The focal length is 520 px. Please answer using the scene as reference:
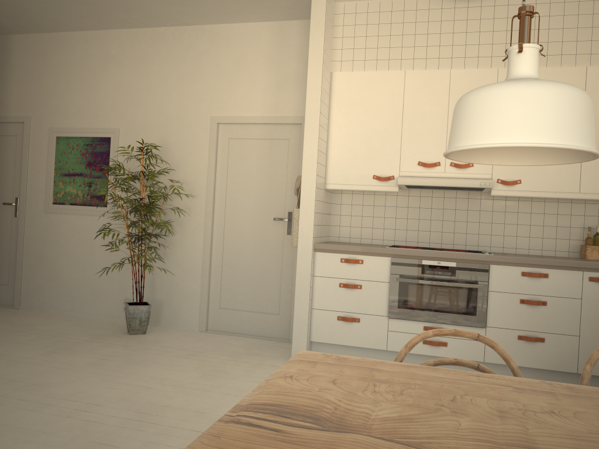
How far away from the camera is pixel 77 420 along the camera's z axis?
2.69 m

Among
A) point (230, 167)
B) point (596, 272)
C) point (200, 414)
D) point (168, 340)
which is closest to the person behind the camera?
point (200, 414)

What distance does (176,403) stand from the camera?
9.86 ft

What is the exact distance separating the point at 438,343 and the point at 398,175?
131 cm

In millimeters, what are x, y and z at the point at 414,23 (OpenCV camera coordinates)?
(903, -1553, 4075)

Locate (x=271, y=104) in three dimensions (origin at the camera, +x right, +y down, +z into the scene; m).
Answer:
(-0.25, -1.05, 4.73)

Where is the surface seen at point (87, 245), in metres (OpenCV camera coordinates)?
(-2.14, 0.25, 5.23)

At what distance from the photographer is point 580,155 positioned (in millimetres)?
836

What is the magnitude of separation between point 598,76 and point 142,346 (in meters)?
4.03

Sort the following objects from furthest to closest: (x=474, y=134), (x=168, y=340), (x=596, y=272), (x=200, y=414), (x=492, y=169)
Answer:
(x=168, y=340), (x=492, y=169), (x=596, y=272), (x=200, y=414), (x=474, y=134)

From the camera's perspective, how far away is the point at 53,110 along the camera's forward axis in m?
5.36

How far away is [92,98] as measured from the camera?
17.2 feet

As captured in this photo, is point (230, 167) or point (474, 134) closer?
point (474, 134)

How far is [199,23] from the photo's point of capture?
192 inches

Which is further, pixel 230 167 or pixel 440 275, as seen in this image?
pixel 230 167

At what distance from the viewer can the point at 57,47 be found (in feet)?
17.6

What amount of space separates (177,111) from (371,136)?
197cm

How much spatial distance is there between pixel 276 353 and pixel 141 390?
1.30m

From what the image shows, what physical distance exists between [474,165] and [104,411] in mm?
3006

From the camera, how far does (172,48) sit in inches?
197

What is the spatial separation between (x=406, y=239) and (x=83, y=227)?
3208 mm

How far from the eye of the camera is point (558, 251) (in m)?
4.07

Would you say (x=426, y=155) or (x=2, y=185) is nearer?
(x=426, y=155)
